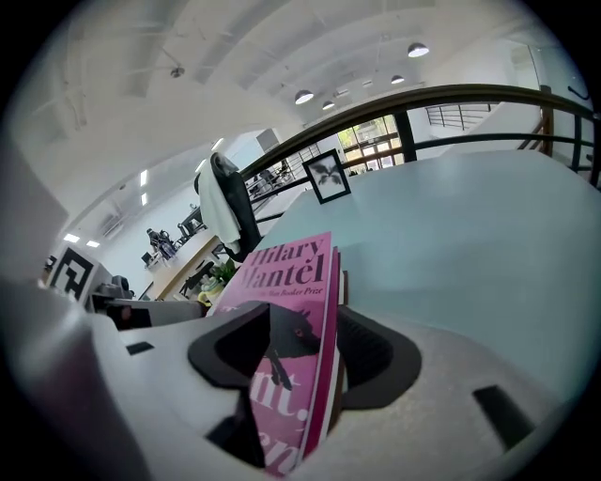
line length the book beneath at (346,283) to the pink book at (296,302) (cm): 12.0
the book beneath at (346,283) z distance from camera (cm): 21.1
the spot at (350,193) distance from viewpoint (cm): 45.0
shallower of the pink book at (296,302) and the spot at (415,220): pink book at (296,302)
viewer distance to the spot at (219,136) (cm): 265.4
distance from camera to the spot at (293,264) (cm): 14.7
greater camera distance (the spot at (392,339), the spot at (202,215)): spot at (202,215)
measured distance the spot at (207,174) to the spot at (202,215) (cm): 23.5
